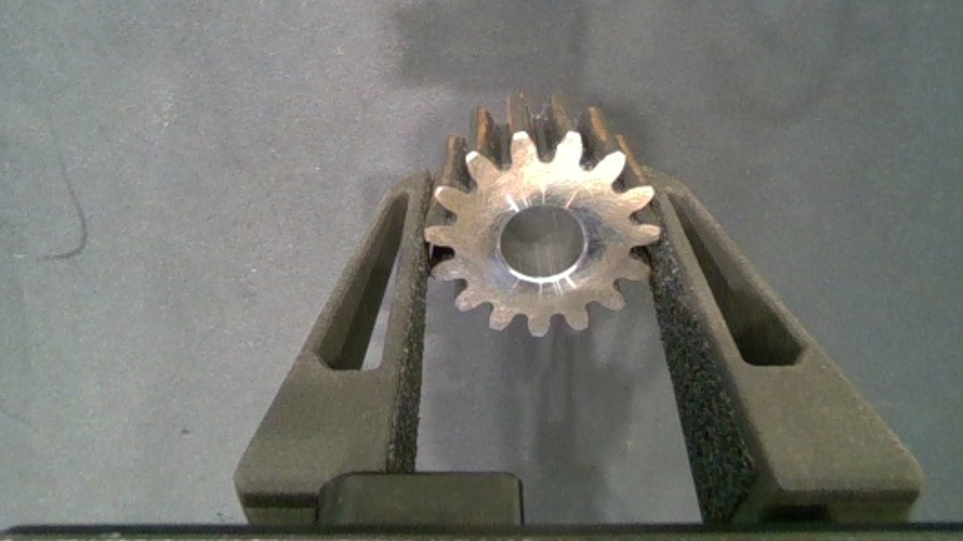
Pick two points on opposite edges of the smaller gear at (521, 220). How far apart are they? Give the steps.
True span ~ 3.9 cm
Endpoints: (426, 237), (650, 199)
Apparent span = sqrt((650 - 426)**2 + (237 - 199)**2) = 227 px
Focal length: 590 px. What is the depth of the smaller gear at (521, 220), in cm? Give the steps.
Depth = focal length * true span / apparent span = 590 * 3.9 / 227 = 10.1 cm
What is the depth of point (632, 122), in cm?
19.5
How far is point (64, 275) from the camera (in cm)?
21.5
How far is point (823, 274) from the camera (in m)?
0.213
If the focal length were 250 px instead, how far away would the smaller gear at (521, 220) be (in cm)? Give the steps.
Depth = focal length * true span / apparent span = 250 * 3.9 / 227 = 4.3 cm
